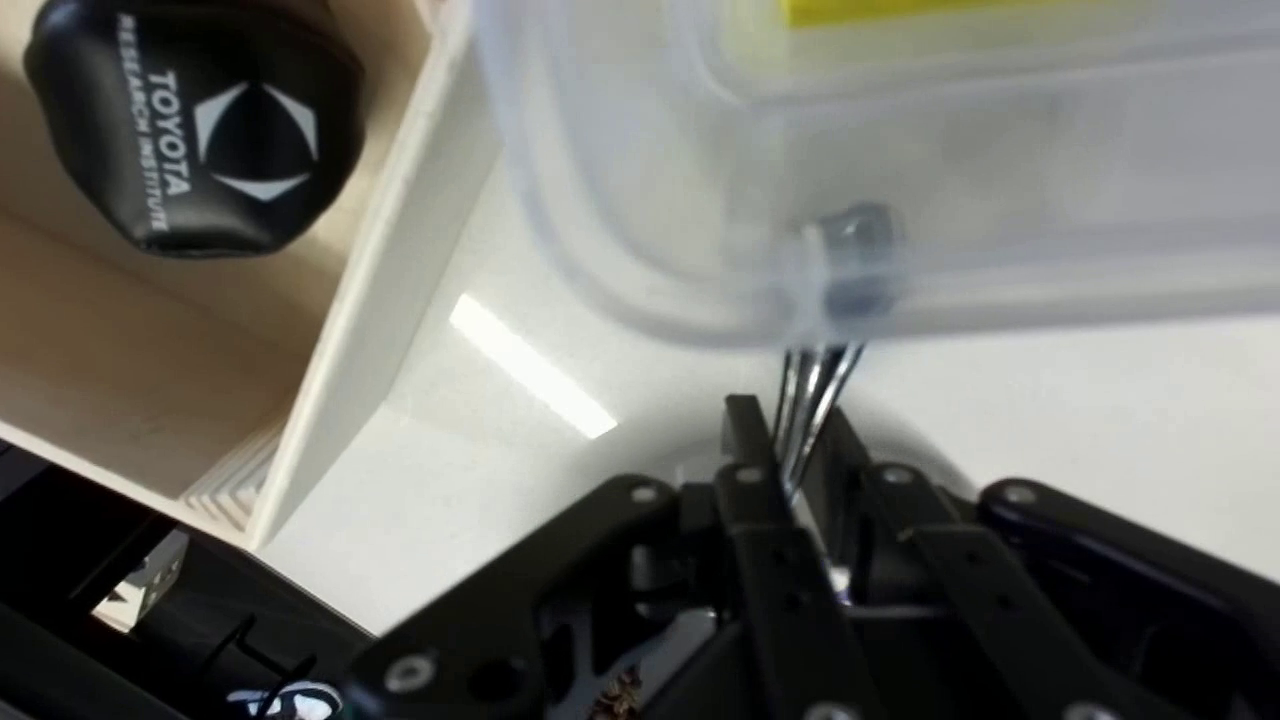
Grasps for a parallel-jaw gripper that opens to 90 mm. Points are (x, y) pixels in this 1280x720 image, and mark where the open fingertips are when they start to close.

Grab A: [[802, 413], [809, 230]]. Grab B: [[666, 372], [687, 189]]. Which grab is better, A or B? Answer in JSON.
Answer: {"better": "A", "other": "misses"}

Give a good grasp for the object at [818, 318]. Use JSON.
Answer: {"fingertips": [[820, 386], [826, 261]]}

